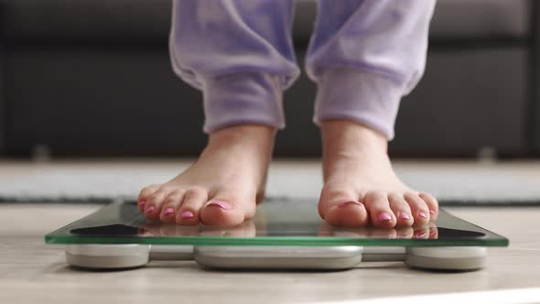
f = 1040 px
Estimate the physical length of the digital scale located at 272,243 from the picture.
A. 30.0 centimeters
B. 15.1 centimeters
A. 30.0 centimeters
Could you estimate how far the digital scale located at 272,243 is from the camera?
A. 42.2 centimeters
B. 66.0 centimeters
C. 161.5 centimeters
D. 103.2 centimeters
B. 66.0 centimeters
